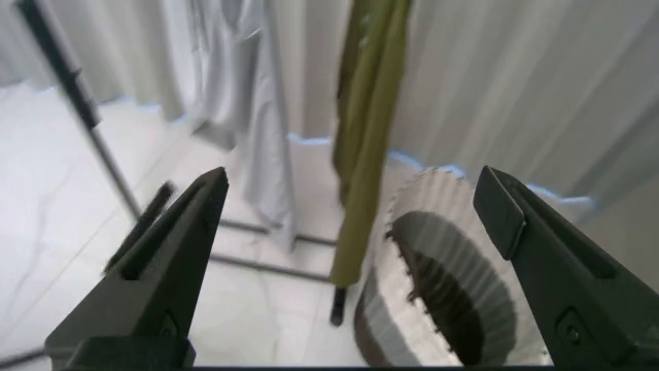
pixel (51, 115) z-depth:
1.54 m.
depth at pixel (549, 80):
1.15 m.
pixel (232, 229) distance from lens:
1.23 m.
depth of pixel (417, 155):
1.55 m.
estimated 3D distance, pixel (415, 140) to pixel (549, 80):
0.54 m.
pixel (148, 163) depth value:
1.41 m.
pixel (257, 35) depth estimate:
0.46 m.
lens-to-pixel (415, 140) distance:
1.49 m.
